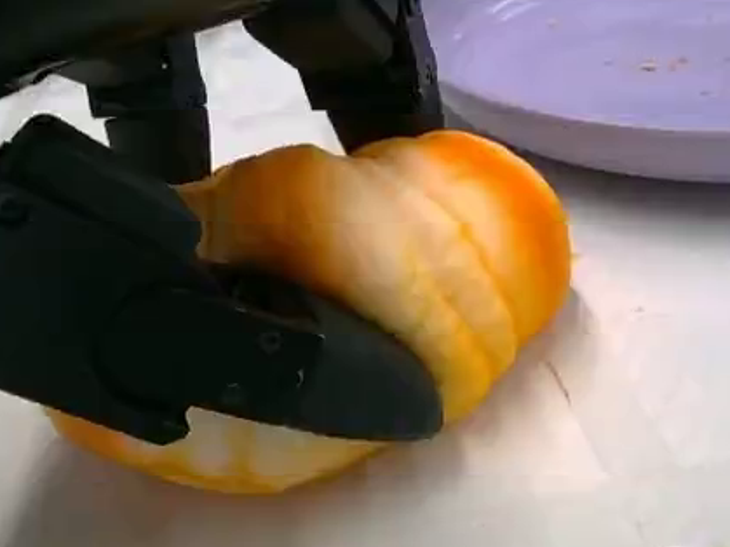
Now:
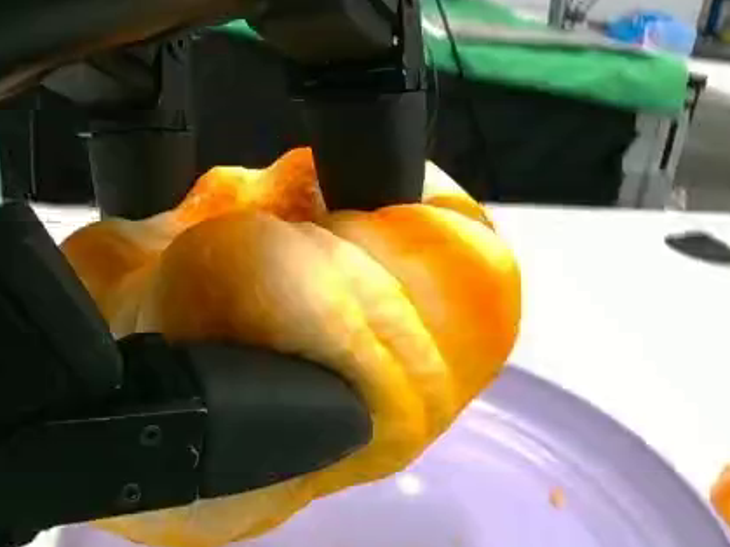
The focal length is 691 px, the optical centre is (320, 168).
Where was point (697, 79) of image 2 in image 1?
out of view
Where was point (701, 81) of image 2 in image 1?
out of view
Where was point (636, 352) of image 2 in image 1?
out of view
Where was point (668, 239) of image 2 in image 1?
out of view
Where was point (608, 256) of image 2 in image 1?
out of view
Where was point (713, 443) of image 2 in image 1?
out of view
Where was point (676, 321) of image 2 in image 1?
out of view
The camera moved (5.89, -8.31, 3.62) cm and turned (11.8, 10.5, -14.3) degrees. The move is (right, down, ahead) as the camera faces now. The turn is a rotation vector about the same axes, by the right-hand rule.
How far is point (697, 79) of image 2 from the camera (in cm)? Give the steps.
Same point in image 1: out of view, so can't triangulate
Depth by eye ≈ 88.0 cm
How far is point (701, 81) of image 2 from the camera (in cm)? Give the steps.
Same point in image 1: out of view, so can't triangulate
Depth by eye ≈ 88.1 cm
